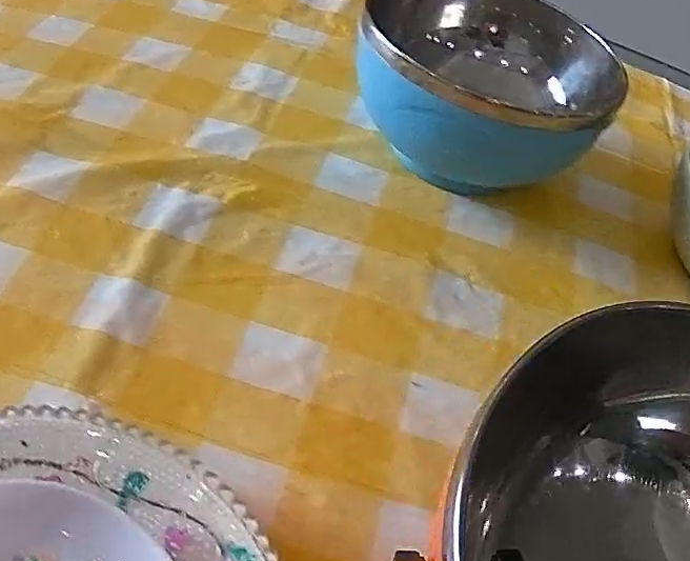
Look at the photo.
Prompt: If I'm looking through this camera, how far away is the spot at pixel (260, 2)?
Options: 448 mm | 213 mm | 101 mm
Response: 448 mm

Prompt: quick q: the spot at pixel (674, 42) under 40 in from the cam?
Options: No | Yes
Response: No

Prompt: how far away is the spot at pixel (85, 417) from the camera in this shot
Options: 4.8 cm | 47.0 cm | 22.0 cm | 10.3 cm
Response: 22.0 cm

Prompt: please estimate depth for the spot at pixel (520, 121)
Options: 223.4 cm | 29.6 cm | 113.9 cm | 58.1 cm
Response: 29.6 cm

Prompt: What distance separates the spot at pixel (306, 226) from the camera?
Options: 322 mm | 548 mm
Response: 322 mm

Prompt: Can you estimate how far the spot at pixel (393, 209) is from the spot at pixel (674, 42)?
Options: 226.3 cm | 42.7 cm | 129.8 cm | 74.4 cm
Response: 129.8 cm

